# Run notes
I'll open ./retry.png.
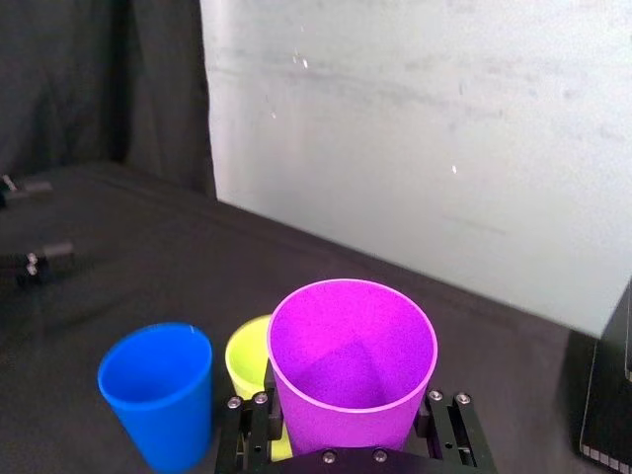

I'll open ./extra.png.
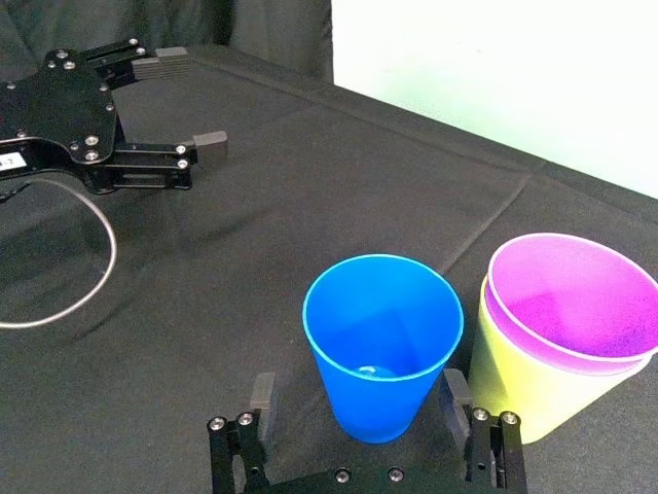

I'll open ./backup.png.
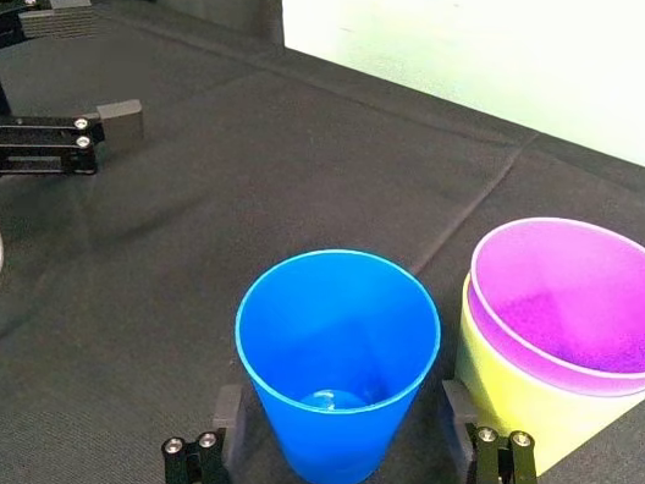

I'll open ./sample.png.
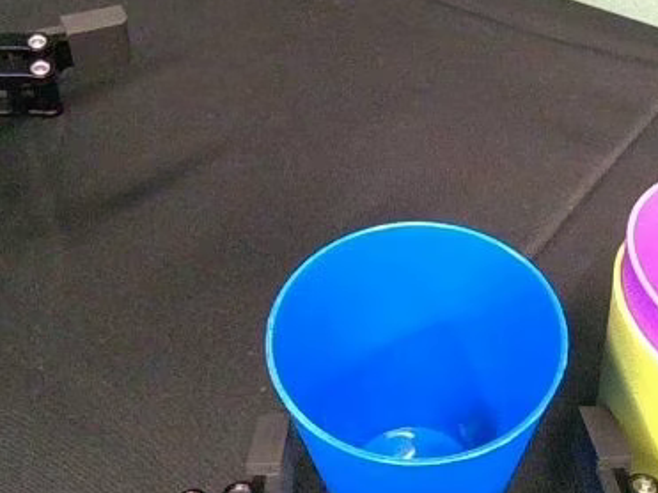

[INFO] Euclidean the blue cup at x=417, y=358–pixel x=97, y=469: 0.105 meters
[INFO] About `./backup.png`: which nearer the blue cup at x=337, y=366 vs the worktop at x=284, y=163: The blue cup
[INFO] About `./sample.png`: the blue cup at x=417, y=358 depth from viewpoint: 0.200 meters
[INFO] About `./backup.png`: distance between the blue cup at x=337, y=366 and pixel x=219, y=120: 0.271 meters
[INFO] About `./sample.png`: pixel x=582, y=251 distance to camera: 0.269 meters
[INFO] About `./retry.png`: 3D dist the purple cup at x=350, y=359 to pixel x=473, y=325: 0.253 meters
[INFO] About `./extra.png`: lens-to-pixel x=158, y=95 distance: 0.528 meters
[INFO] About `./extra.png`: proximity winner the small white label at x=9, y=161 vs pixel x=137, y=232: The small white label at x=9, y=161
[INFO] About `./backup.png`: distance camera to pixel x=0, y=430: 0.208 meters
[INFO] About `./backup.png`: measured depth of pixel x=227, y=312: 0.257 meters
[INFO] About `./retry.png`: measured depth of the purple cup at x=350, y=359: 0.175 meters
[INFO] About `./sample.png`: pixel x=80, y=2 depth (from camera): 0.452 meters
